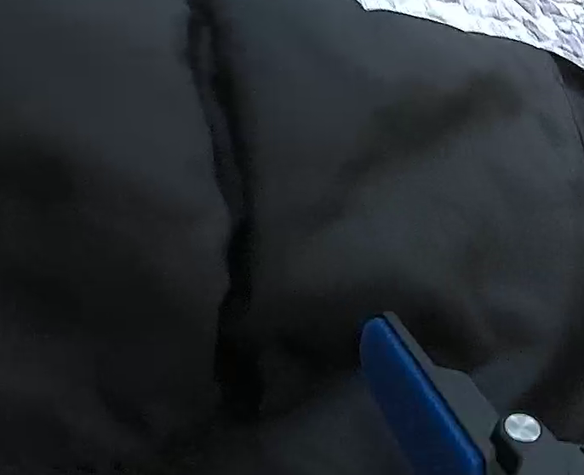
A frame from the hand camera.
Prompt: What depth would a depth sensor at the camera report for the spot at (82, 306)?
A: 10.8 cm
B: 21.6 cm
Response: A

Prompt: How far are the spot at (446, 48) and the spot at (275, 114) from each other?
A: 8.0 cm
B: 2.2 cm
C: 4.2 cm
D: 15.5 cm
Response: A

Prompt: Does the spot at (128, 236) lie farther from the camera than the spot at (446, 48)?
A: No
B: Yes
Response: A

Prompt: In this picture, how far from the camera is the spot at (294, 33)?
A: 26.2 cm
B: 15.5 cm
Response: B

Prompt: How far apart, point to point, are the spot at (128, 236) and the spot at (443, 105)?
A: 5.9 cm
B: 10.9 cm
C: 20.0 cm
D: 36.9 cm
Response: B

Prompt: Give me the range from the camera to the spot at (443, 105).
A: 2.4 cm
B: 8.6 cm
C: 16.3 cm
D: 4.5 cm
Response: C

